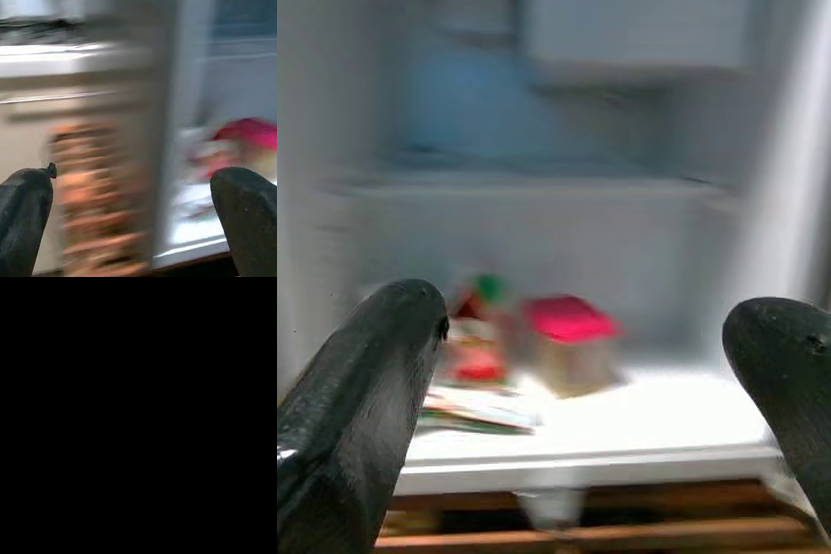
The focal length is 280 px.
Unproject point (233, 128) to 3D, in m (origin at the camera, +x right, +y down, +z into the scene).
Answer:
(0.131, -0.013, 0.413)

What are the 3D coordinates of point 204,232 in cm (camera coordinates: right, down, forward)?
(8.0, 11.5, 35.1)

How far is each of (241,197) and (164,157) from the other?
0.192 meters

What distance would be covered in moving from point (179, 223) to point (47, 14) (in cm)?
75.1

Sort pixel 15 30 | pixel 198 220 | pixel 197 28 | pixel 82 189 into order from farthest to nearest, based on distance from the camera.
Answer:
1. pixel 15 30
2. pixel 82 189
3. pixel 198 220
4. pixel 197 28

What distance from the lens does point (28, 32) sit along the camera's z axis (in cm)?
76.2

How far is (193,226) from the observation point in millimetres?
356

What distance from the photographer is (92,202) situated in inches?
17.58

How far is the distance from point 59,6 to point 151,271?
78.3cm

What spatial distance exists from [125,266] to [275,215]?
32.4 cm

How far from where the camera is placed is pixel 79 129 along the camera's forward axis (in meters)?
0.660

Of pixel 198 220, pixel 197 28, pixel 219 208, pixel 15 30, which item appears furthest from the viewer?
pixel 15 30

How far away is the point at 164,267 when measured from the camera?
0.344m

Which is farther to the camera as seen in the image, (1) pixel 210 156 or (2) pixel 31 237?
(1) pixel 210 156

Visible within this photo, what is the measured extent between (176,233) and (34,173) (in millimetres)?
288

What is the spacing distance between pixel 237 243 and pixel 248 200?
0.016 m

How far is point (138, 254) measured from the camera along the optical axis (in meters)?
0.368

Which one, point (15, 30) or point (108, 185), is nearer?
point (108, 185)

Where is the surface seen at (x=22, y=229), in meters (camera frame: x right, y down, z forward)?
(-0.029, 0.023, 0.067)

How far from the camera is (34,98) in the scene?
0.619m

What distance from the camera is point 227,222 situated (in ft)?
0.301

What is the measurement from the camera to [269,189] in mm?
78

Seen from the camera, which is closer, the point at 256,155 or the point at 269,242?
the point at 269,242
